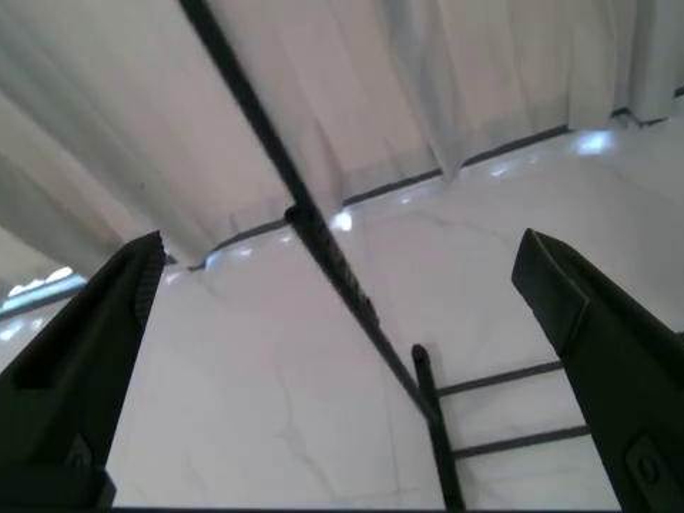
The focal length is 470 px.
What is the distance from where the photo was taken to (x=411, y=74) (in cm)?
124.6

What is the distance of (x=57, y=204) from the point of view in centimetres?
148.3

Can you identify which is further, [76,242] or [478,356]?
[76,242]

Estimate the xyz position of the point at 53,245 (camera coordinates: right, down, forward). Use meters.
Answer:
(-0.992, -0.037, 1.504)

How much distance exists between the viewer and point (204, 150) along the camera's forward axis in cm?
136.4

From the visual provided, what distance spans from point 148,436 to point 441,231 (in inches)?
40.98

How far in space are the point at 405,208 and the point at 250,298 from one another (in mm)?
573

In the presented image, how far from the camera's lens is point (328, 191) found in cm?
148.3

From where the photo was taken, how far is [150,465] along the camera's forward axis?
1237 mm

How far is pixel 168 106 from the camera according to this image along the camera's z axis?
1232 mm

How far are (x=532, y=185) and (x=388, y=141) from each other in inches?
17.03

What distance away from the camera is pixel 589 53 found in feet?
4.032

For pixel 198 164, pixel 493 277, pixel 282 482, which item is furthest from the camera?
pixel 198 164

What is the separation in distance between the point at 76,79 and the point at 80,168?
247 millimetres

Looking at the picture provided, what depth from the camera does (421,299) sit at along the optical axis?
1267 mm

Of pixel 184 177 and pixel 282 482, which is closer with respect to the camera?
pixel 282 482

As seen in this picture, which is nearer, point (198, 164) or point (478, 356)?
point (478, 356)

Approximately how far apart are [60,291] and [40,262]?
0.445ft

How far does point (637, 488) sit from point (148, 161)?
1426mm

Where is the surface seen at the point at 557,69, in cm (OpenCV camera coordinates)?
(58.8, -51.3, 131.0)

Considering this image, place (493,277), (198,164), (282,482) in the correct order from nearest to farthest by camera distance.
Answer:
(282,482), (493,277), (198,164)

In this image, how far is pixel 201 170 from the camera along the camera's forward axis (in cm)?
142.7

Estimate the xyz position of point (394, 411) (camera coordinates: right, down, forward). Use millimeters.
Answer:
(122, 368, 1111)
